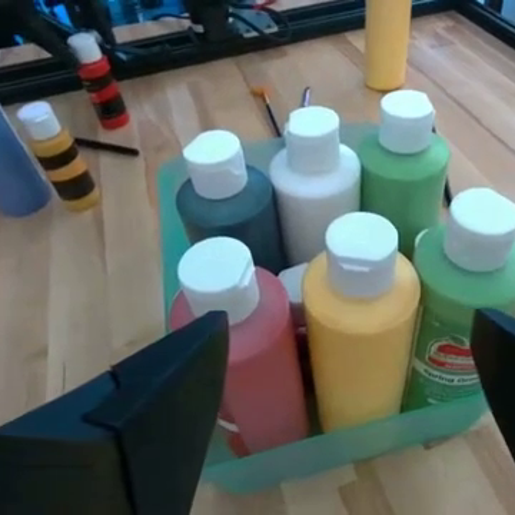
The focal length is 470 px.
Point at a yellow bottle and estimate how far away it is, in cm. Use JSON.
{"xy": [359, 276], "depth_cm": 17.1}
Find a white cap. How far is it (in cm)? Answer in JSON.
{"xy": [216, 272], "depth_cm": 16.5}
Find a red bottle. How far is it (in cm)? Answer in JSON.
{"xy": [99, 83], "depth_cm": 49.5}
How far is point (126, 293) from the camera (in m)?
0.372
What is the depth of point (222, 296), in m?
0.162
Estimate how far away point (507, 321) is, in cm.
9.8
